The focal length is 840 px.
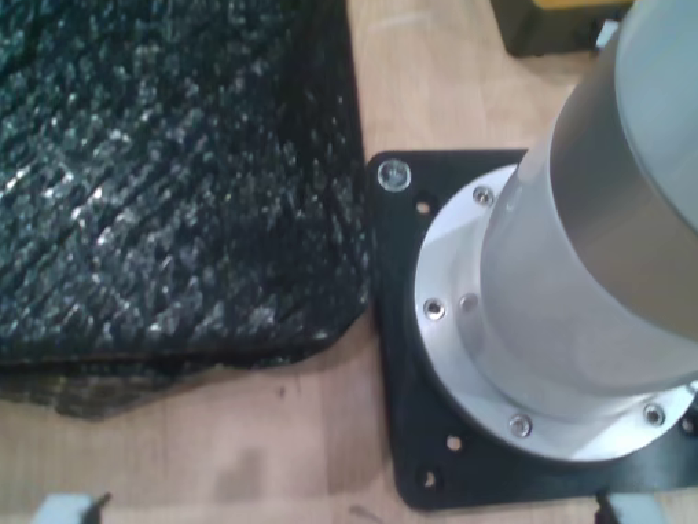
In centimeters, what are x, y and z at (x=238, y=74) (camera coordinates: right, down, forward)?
(-3.3, -5.7, 25.8)

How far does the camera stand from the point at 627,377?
0.23m

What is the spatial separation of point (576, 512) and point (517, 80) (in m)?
0.19

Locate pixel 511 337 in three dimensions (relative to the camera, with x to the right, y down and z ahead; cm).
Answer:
(5.2, 2.4, 26.8)

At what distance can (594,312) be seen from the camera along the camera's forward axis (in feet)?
0.72

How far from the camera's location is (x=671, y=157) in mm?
170

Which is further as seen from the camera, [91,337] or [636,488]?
[636,488]

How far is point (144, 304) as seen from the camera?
22.5 cm

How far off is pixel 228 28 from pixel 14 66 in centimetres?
6.4

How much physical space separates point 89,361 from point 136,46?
0.309ft

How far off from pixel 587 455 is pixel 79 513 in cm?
21.8

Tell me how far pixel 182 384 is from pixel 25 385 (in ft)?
0.22

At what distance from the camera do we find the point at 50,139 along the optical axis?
237 millimetres

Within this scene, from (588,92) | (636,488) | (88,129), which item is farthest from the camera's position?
(636,488)

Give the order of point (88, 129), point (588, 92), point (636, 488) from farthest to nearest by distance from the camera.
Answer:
1. point (636, 488)
2. point (88, 129)
3. point (588, 92)

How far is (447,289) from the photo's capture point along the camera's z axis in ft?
1.06

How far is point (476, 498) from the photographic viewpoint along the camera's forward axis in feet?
1.02

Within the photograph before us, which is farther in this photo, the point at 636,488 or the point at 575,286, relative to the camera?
the point at 636,488

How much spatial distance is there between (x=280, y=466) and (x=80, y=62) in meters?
0.15

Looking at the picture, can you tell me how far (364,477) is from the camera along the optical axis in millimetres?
311

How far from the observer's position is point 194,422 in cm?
30.9

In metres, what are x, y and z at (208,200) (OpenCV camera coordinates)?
(-0.040, -0.017, 0.238)
